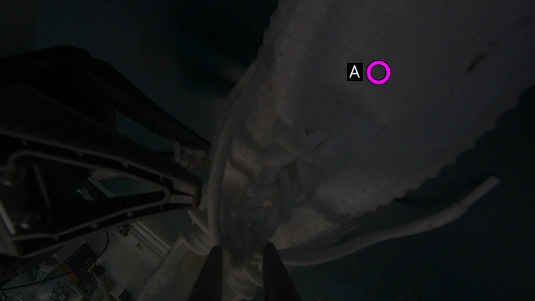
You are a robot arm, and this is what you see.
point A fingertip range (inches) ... 3.5
